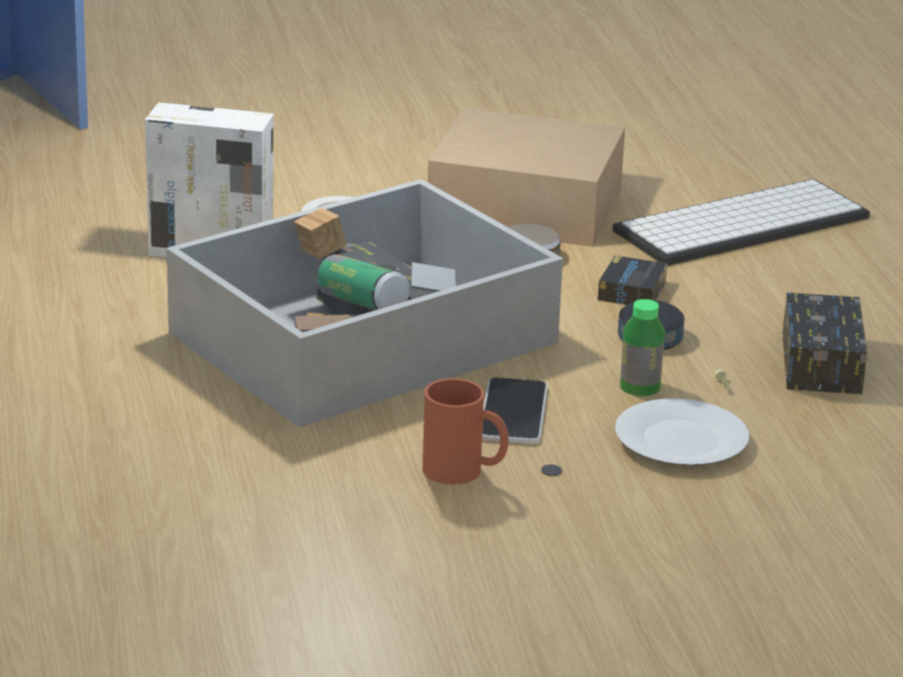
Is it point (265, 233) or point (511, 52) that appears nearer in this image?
point (265, 233)

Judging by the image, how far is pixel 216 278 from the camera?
3.055 metres

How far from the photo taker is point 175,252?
10.234 ft

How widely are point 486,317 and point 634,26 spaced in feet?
4.295

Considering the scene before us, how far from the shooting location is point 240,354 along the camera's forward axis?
9.997 ft

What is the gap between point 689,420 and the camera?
3.012 meters

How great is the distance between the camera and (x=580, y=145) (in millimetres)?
3527

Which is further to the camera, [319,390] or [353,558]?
[319,390]

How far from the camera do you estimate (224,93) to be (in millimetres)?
3930

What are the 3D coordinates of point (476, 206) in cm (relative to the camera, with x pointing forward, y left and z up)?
(347.7, -3.5, 18.4)

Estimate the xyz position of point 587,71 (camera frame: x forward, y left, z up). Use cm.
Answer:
(406.7, -22.3, 43.6)

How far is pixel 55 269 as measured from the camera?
3.342 m

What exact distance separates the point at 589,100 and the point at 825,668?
157.7 cm

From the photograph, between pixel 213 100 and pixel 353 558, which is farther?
pixel 213 100

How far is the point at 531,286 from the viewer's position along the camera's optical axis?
123.02 inches

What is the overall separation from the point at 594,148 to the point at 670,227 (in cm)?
15.8

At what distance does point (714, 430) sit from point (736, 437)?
3.8 centimetres
